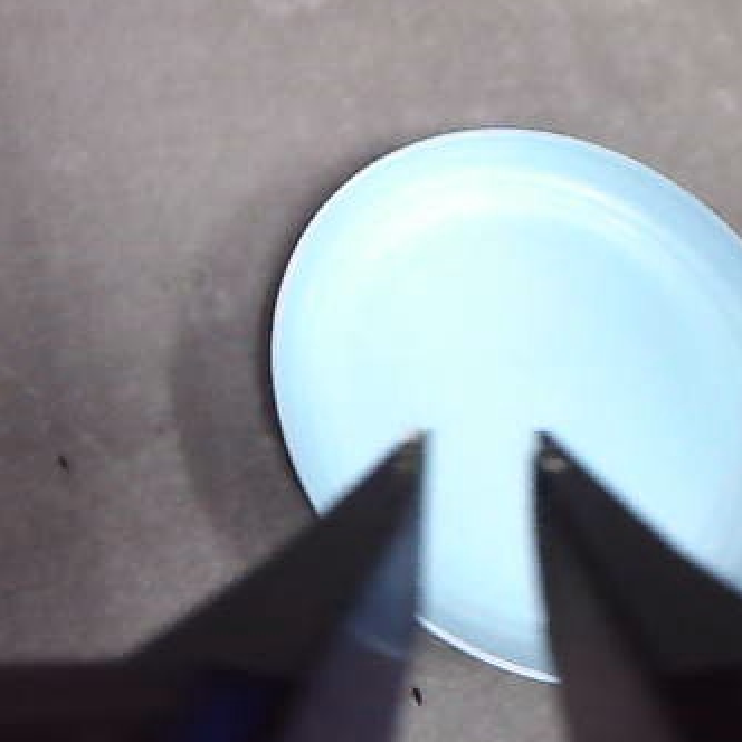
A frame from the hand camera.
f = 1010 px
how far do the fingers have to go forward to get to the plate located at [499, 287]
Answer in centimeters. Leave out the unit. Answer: 23.2
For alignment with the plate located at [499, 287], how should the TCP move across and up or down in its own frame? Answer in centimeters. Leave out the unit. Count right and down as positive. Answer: [0.7, 6.8]
